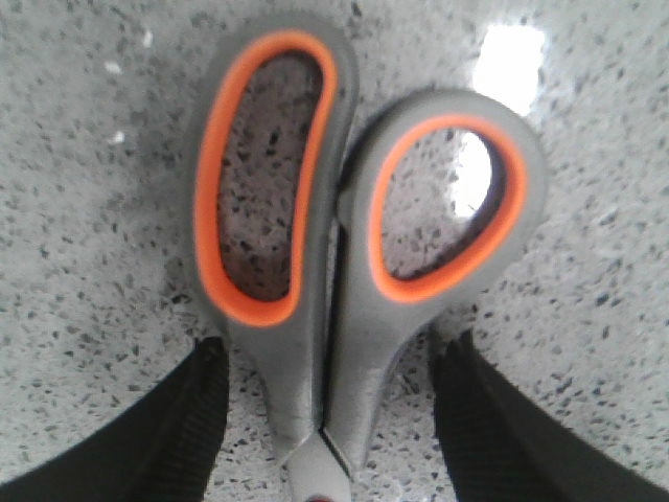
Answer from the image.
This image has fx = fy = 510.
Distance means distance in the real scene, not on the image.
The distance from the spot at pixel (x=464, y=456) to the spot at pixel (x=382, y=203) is 5.3 centimetres.
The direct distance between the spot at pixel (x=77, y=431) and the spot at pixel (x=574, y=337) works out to 13.1 centimetres.
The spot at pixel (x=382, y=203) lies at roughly 11.4 centimetres from the camera.
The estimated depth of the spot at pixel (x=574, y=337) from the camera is 12.6 centimetres.
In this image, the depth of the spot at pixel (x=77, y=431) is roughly 14.1 centimetres.
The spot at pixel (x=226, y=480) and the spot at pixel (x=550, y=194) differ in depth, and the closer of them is the spot at pixel (x=550, y=194).
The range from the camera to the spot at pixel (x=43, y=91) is 12.3 centimetres.
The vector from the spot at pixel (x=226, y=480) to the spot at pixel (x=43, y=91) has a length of 11.0 centimetres.
